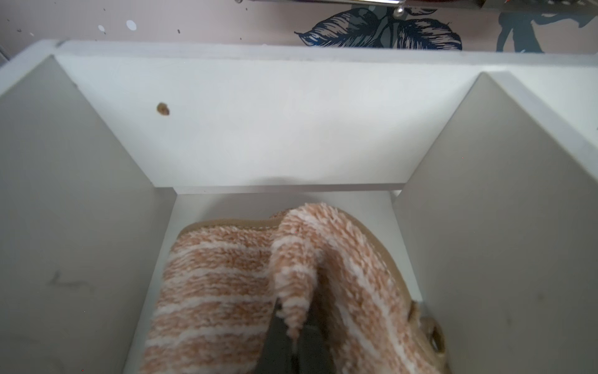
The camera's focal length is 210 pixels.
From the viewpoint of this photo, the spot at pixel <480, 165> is 97 mm away.
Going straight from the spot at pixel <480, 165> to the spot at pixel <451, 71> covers 42 mm.
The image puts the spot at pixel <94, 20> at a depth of 304 mm.
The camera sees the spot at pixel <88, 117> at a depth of 95 mm.
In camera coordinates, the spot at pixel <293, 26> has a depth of 324 mm.
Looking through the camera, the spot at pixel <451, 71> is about 93 mm away.
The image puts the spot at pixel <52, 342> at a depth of 80 mm.
